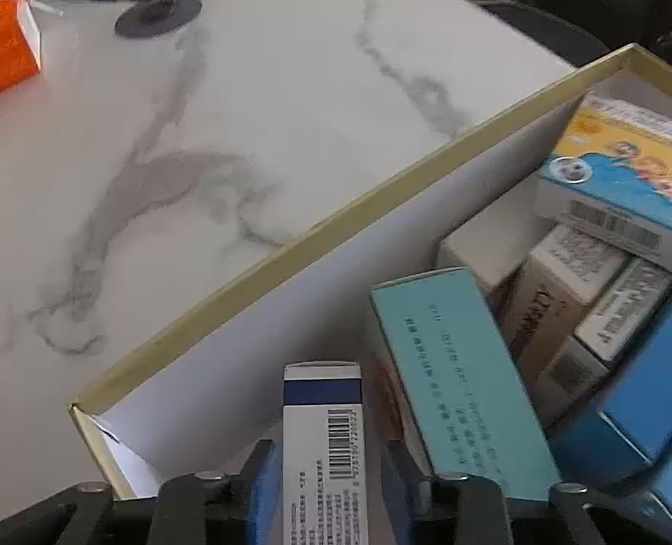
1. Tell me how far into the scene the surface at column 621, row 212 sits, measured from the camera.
around 182 mm
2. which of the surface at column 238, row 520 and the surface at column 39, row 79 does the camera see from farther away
the surface at column 39, row 79
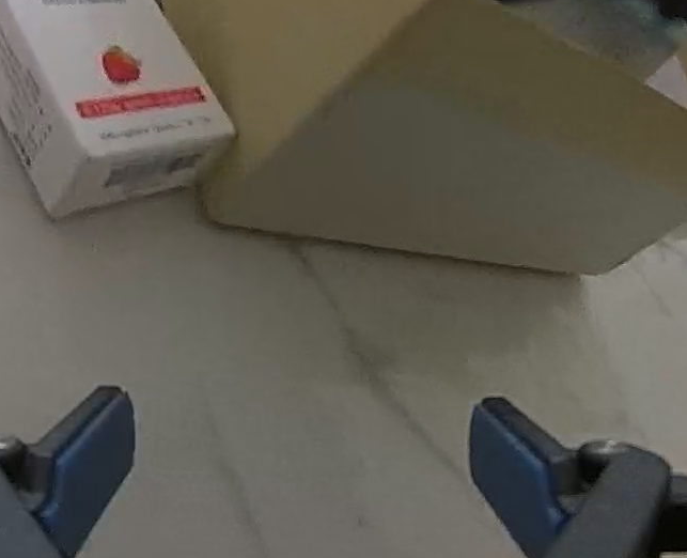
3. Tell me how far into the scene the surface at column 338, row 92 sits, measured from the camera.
around 211 mm
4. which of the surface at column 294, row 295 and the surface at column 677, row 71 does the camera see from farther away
the surface at column 677, row 71
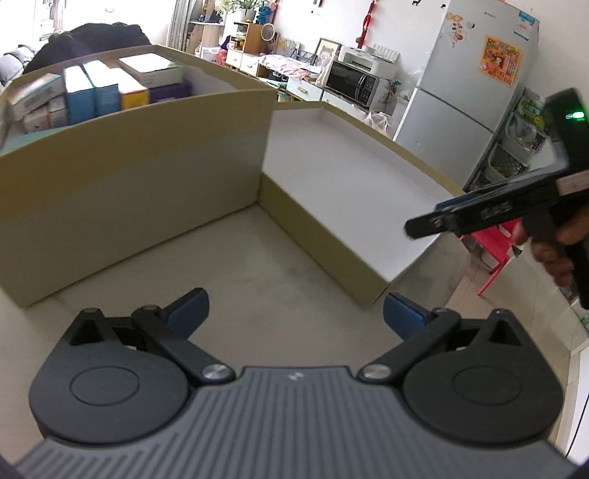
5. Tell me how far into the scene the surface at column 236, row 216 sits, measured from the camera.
around 246 mm
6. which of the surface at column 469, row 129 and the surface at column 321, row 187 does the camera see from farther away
the surface at column 469, row 129
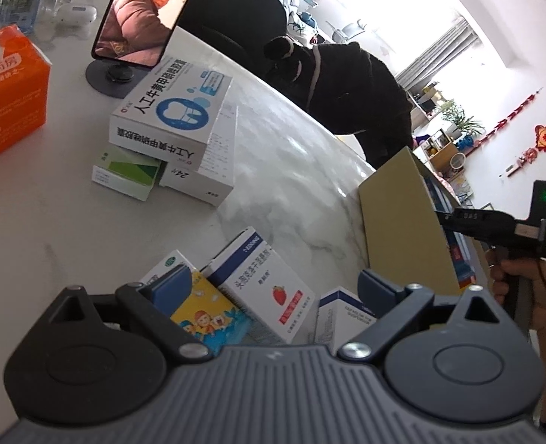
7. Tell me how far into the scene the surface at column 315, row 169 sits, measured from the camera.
around 411 mm
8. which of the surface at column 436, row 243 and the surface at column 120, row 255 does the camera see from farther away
the surface at column 436, row 243
